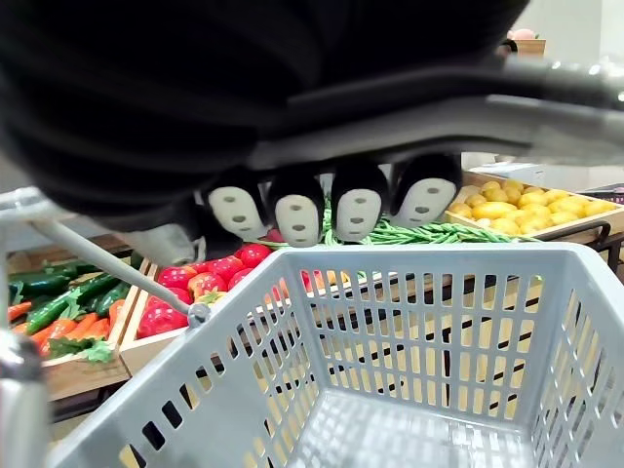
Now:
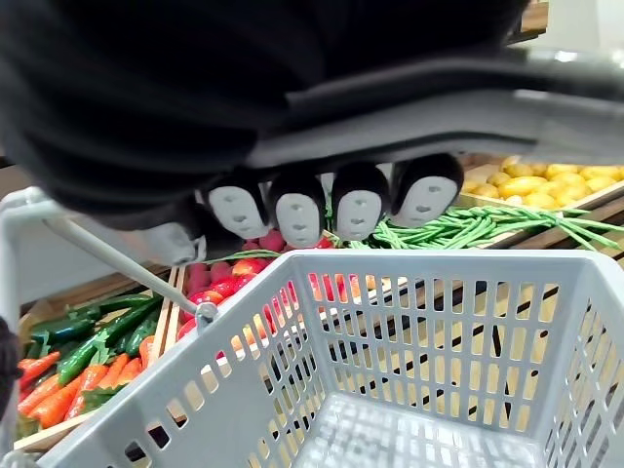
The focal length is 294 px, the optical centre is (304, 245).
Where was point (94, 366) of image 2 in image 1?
[63, 320]
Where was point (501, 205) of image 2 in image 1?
[470, 225]
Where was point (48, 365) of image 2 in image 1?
[18, 313]
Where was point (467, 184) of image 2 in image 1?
hidden
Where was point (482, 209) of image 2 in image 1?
[452, 226]
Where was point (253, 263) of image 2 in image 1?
hidden
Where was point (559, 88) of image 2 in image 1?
on the gripper
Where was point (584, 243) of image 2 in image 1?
hidden
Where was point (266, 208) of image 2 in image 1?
on the gripper
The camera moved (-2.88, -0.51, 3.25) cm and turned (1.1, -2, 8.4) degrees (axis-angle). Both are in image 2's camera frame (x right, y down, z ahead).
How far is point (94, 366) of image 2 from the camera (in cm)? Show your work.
Match in image 1: (63, 320)
Lens distortion: small
Without the rotation = (63, 320) rotated by (-1.1, 2, -8.4) degrees = (92, 357)
Disparity in y = 357 - 366 = -9 px, too small to triangulate
Estimated depth ≈ 56.5 cm
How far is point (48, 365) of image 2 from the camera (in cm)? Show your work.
Match in image 1: (18, 313)
Lens distortion: small
Without the rotation = (18, 313) rotated by (-1.1, 2, -8.4) degrees = (49, 356)
Disparity in y = 356 - 365 = -9 px, too small to triangulate
Estimated depth ≈ 60.4 cm
